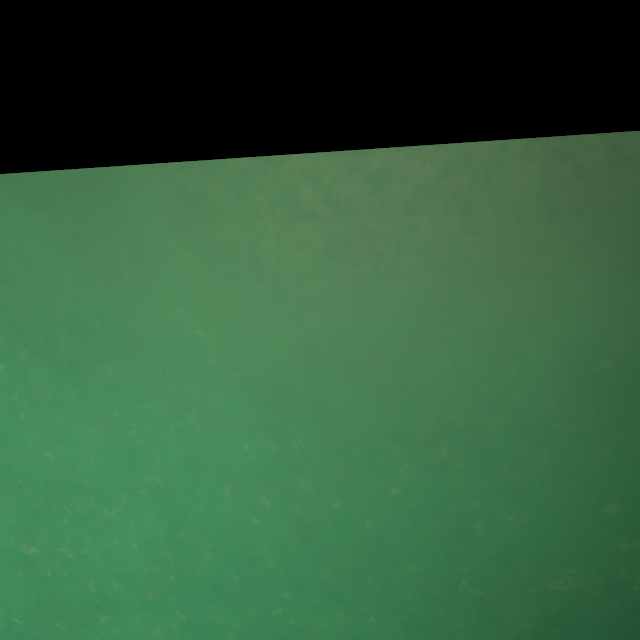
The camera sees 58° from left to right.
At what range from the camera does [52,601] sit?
79.87 inches

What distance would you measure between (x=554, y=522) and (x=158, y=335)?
3.966 ft

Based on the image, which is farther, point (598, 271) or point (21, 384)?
point (21, 384)

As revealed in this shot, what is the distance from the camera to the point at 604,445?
1.461m

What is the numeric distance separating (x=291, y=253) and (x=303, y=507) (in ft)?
2.463

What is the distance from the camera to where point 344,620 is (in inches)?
69.59

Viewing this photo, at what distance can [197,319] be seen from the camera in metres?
1.638

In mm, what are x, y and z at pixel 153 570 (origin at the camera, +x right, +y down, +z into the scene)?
(-545, 820, 1892)

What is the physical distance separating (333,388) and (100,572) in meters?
1.079

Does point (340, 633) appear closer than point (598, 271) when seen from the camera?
No

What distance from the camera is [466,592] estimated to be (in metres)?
1.650

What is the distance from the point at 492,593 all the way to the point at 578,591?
0.744 feet

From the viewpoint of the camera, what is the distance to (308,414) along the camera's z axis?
1630 millimetres

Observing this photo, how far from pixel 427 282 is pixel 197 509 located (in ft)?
3.283

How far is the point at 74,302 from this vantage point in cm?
171.7

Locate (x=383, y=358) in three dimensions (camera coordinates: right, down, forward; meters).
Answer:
(0.169, 0.103, 1.540)

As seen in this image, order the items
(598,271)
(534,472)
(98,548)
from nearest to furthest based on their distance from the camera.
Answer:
(598,271)
(534,472)
(98,548)

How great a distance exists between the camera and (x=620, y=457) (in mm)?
1459

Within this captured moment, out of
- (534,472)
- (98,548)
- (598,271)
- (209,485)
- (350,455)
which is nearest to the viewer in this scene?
(598,271)

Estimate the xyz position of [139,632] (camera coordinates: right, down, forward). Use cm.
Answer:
(-61.5, 106.5, 197.0)

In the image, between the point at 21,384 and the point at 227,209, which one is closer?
the point at 227,209

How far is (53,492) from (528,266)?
5.361 feet

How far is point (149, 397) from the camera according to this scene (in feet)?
5.698
